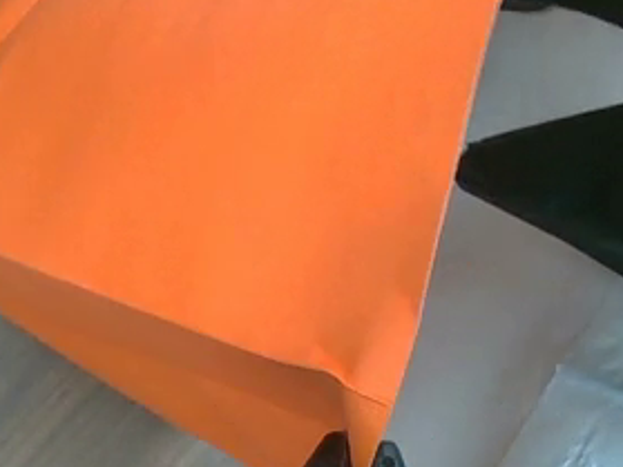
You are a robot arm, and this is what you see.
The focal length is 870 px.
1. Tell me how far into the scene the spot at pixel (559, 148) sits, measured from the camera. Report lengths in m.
0.215 metres.
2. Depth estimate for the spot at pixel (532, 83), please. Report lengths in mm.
436 millimetres.
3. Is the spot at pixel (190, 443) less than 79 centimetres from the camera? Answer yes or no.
Yes.
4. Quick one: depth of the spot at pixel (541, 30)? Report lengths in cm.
43.9 centimetres.
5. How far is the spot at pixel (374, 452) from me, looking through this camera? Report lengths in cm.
12.7 centimetres.
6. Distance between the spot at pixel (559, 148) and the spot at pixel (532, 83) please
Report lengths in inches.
9.2 inches.
